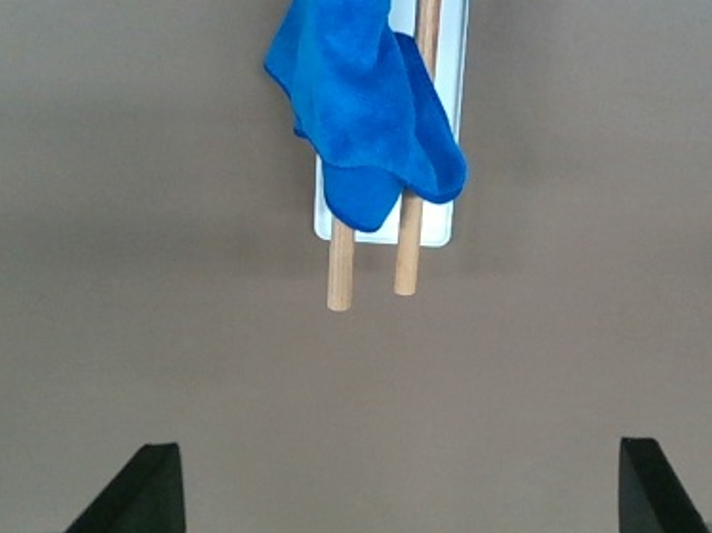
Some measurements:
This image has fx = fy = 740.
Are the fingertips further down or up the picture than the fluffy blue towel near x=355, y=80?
Down.
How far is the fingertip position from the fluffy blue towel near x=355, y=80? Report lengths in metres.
Roughly 0.277 meters.
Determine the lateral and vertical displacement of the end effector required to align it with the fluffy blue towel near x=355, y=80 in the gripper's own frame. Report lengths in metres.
0.044 meters left and 0.093 meters up.
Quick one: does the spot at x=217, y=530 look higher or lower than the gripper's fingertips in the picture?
Lower.
